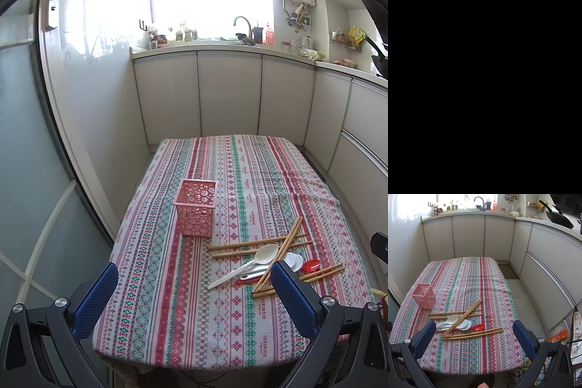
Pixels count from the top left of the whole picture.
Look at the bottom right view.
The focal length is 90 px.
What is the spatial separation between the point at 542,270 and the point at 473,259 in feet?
1.986

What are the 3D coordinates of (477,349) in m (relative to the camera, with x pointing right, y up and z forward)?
(-0.022, -0.207, 0.274)

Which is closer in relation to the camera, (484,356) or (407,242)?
(484,356)

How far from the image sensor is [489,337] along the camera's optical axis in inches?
12.40

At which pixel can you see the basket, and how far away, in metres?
(425, 298), 0.307 metres

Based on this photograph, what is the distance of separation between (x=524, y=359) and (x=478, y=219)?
51.52 inches

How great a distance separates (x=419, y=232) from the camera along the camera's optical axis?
0.718 meters

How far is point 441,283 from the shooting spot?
1.669ft

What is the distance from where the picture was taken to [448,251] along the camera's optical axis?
3.649 ft

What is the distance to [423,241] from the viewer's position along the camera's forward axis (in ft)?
2.900

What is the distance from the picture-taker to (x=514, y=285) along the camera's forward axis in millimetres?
1054

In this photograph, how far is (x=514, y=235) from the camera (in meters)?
1.041

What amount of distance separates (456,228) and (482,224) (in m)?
0.328

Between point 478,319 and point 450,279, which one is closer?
point 478,319

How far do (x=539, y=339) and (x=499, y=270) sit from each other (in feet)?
2.052

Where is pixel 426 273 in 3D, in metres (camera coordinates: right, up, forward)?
(-0.426, 0.132, 0.570)

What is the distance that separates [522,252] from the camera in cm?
93.6

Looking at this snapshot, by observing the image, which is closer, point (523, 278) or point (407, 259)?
point (407, 259)
